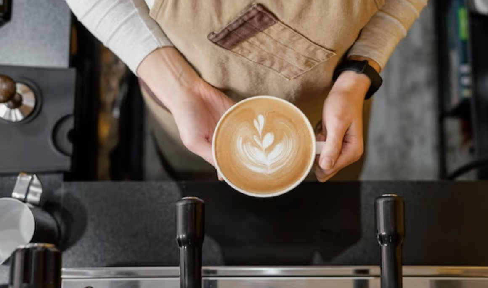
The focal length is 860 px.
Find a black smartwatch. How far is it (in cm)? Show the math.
Location: (361, 70)
Opposite edges: (340, 63), (380, 84)
Apparent size = √((380 − 340)² + (84 − 63)²) = 45 px
Actual size ≈ 5.6 cm
Depth = focal length × actual size ÷ apparent size = 860 × 5.6 ÷ 45 = 107.0 cm
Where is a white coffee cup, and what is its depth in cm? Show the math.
Location: (312, 153)
Opposite edges: (212, 149), (323, 146)
Apparent size = √((323 − 212)² + (149 − 146)²) = 111 px
Actual size ≈ 12.7 cm
Depth = focal length × actual size ÷ apparent size = 860 × 12.7 ÷ 111 = 98.4 cm
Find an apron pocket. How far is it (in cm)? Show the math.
Location: (270, 43)
Opposite edges: (213, 33), (324, 61)
Apparent size = √((324 − 213)² + (61 − 33)²) = 114 px
Actual size ≈ 13.2 cm
Depth = focal length × actual size ÷ apparent size = 860 × 13.2 ÷ 114 = 99.6 cm
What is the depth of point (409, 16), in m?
1.08
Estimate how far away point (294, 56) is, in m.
1.01
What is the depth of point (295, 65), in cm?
102.5
